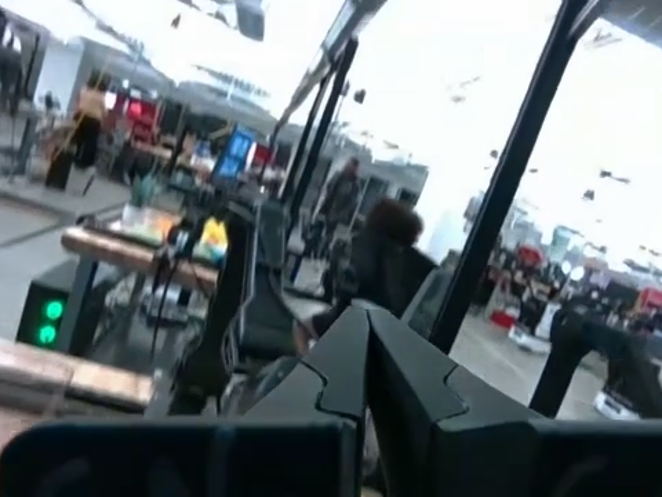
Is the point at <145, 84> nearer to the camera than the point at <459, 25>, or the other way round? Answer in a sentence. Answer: Between the point at <145, 84> and the point at <459, 25>, the nearer to the camera turns out to be the point at <459, 25>.
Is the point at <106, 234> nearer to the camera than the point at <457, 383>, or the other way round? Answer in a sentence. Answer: Between the point at <106, 234> and the point at <457, 383>, the nearer to the camera turns out to be the point at <457, 383>.
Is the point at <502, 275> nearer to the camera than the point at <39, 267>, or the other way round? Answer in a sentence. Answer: Between the point at <502, 275> and the point at <39, 267>, the nearer to the camera turns out to be the point at <39, 267>.
